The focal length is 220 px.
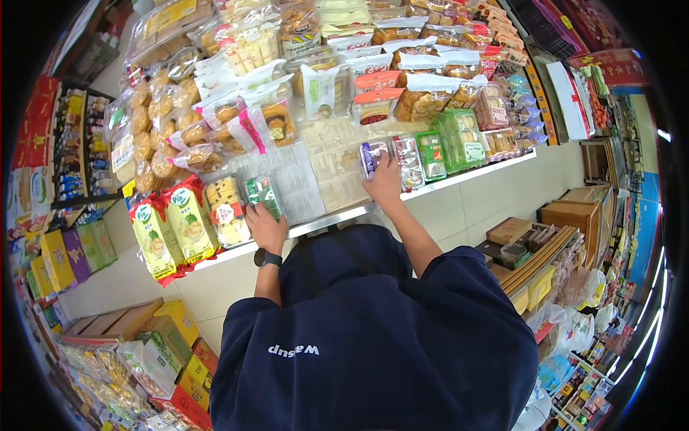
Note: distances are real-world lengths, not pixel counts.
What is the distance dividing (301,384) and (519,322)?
270 millimetres

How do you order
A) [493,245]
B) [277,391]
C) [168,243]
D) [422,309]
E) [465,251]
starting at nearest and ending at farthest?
[277,391] → [422,309] → [465,251] → [168,243] → [493,245]

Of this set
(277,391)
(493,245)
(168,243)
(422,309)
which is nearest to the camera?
(277,391)

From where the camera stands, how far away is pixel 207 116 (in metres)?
0.43

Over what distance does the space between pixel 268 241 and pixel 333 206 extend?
257 millimetres

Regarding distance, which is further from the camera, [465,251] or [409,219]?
[409,219]

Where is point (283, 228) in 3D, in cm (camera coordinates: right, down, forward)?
(-14.6, 2.0, 54.4)

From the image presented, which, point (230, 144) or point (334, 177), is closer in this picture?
point (230, 144)

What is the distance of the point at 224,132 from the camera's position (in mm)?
475

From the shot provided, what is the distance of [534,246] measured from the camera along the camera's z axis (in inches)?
49.98

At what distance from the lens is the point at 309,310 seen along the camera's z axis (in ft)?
1.02

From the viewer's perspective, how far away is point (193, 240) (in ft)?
1.65

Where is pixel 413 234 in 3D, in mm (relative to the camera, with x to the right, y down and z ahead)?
(158, 31, 470)

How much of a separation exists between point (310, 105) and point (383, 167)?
270mm

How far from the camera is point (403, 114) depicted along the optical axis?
0.62 m

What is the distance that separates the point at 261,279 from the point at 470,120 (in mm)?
733

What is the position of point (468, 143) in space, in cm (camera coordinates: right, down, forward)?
(38.1, -23.1, 55.2)

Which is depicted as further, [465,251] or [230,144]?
[230,144]

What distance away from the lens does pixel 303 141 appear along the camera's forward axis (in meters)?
0.63

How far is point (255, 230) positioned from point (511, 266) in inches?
64.94

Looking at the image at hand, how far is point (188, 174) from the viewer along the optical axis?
1.817 ft

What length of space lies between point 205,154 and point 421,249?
561 millimetres

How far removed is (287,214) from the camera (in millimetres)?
670
